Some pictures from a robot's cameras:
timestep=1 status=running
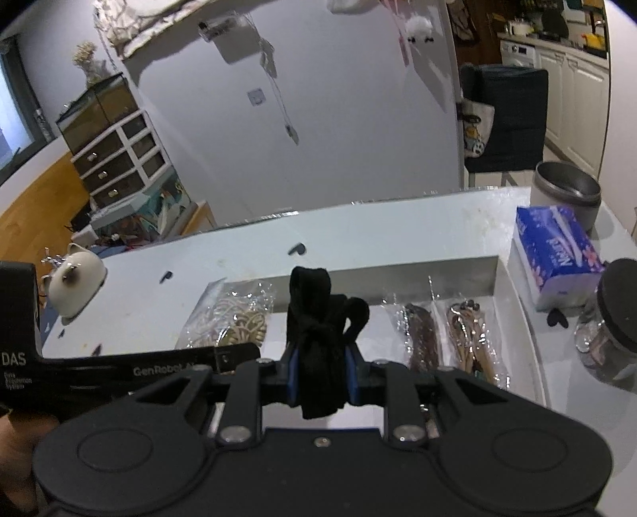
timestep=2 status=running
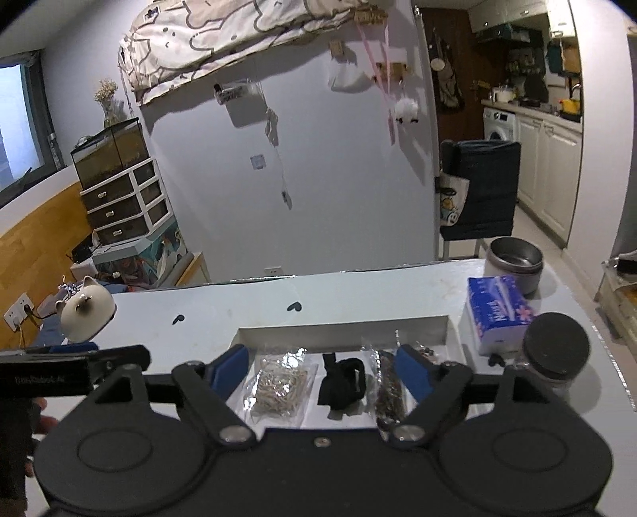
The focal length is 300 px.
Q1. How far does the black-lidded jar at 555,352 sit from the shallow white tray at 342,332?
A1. approx. 29.2 cm

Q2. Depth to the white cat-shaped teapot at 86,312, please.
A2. approx. 54.3 cm

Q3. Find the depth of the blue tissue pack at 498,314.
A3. approx. 35.2 cm

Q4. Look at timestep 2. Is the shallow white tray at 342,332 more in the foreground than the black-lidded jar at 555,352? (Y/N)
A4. N

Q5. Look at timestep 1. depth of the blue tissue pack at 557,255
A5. approx. 22.9 cm

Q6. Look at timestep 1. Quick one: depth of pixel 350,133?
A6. approx. 95.4 cm

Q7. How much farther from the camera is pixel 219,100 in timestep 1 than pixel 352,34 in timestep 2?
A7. 14.4 cm

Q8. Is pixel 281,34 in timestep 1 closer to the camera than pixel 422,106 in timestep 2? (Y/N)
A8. Y

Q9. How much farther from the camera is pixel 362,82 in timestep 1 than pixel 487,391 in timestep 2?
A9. 73.6 cm

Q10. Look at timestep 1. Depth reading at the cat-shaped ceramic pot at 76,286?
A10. approx. 49.0 cm

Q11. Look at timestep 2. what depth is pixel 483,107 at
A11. approx. 240.0 cm

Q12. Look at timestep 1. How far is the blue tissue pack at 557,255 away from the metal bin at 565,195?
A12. approx. 11.7 cm

